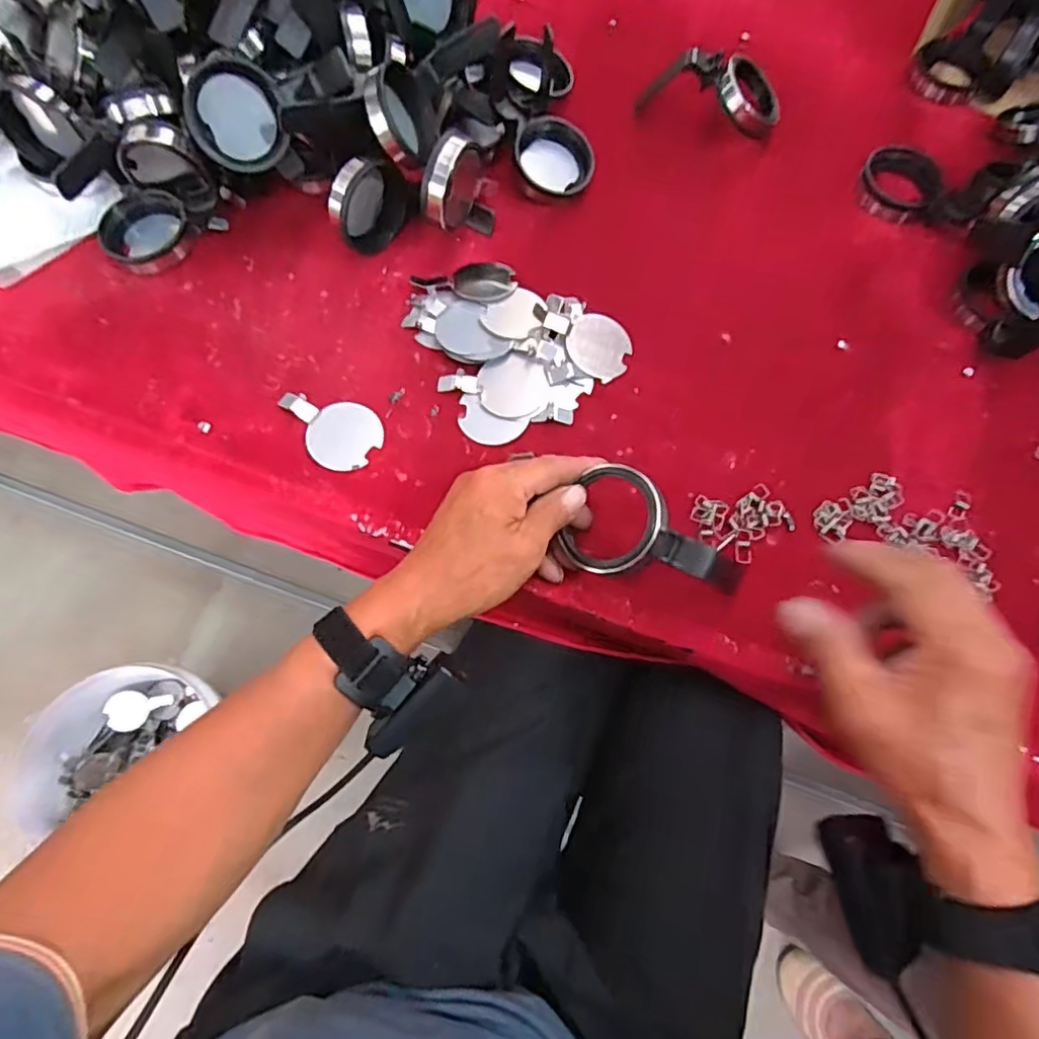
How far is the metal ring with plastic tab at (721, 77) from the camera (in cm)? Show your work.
Opposite edges: (645, 88), (779, 119)
Physical span: about 12.6 cm
Span in the image = sqrt((779 - 645)^2 + (119 - 88)^2) = 138 px
Focal length: about 620 px
Distance from the camera = focal length * physical span / span in the image = 620 * 12.6 / 138 = 56.6 cm
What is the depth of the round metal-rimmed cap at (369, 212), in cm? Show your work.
Opposite edges: (369, 158), (369, 254)
Physical span: about 7.7 cm
Span in the image = 254 - 158 = 96 px
Distance from the camera = focal length * physical span / span in the image = 620 * 7.7 / 96 = 49.7 cm
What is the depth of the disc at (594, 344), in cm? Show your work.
Opposite edges: (566, 333), (627, 367)
Physical span: about 5.4 cm
Span in the image = sqrt((627 - 566)^2 + (367 - 333)^2) = 70 px
Distance from the camera = focal length * physical span / span in the image = 620 * 5.4 / 70 = 47.8 cm
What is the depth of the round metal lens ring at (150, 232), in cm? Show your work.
Opposite edges: (97, 232), (191, 232)
Physical span: about 7.7 cm
Span in the image = 191 - 97 = 94 px
Distance from the camera = focal length * physical span / span in the image = 620 * 7.7 / 94 = 50.8 cm
